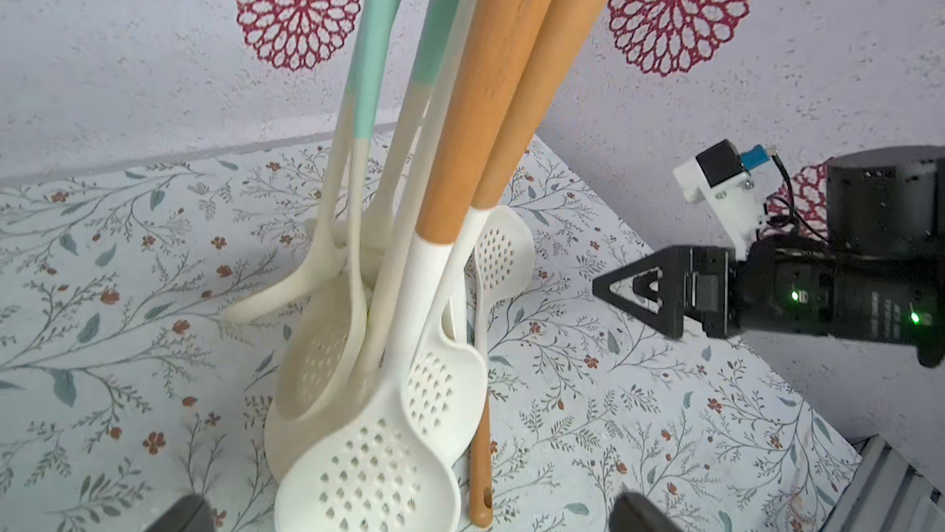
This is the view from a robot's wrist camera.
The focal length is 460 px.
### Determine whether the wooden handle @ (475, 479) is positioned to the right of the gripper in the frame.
yes

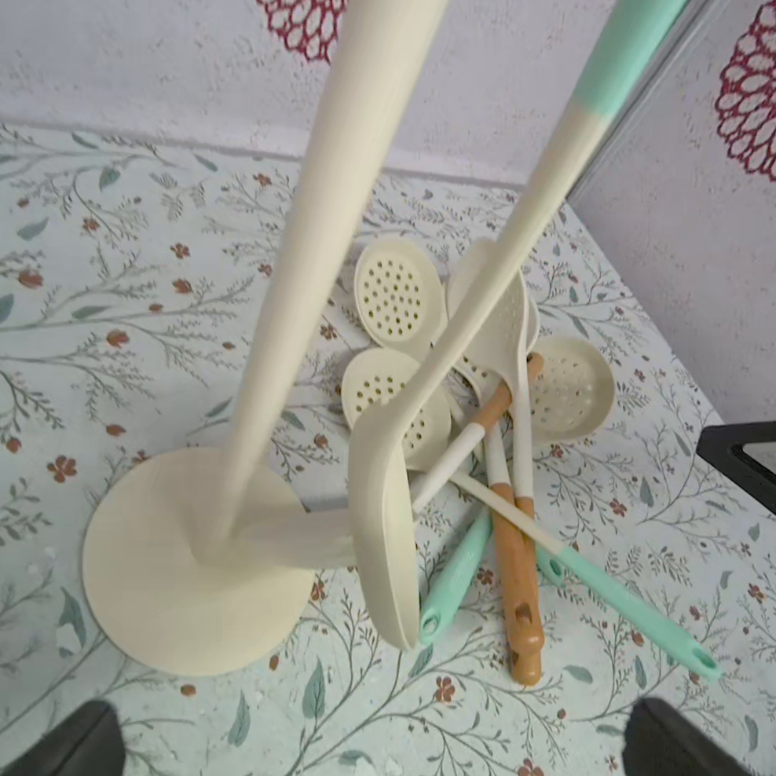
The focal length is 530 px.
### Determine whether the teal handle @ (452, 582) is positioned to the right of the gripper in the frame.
yes

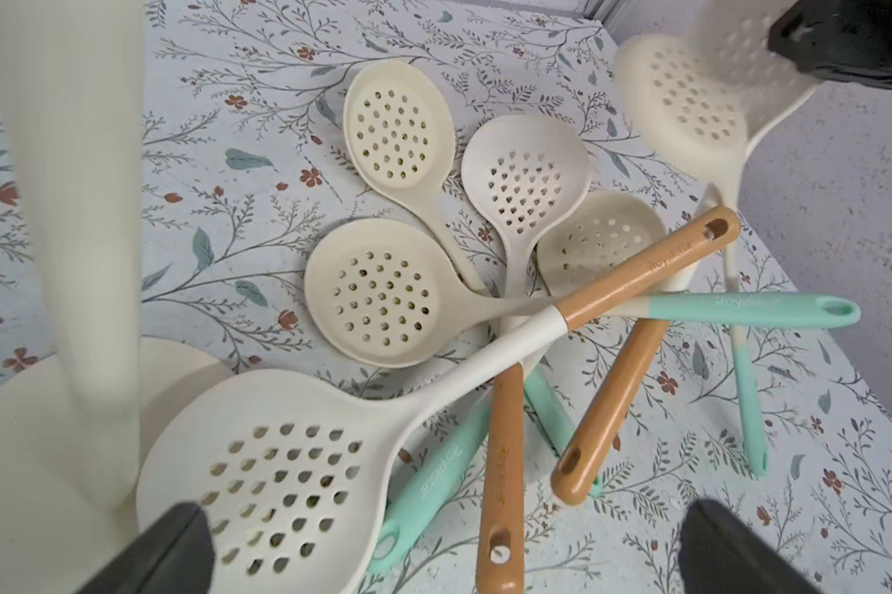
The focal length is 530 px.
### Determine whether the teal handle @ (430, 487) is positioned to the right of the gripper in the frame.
no

